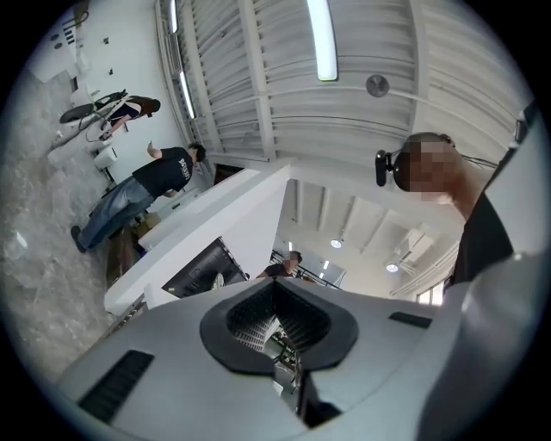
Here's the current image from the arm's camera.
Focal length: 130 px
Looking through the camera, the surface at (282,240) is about 8.53 m away.
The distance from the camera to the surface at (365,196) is 1.36 m.
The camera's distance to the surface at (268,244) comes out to 3.87 m.
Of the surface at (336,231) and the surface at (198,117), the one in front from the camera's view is the surface at (198,117).
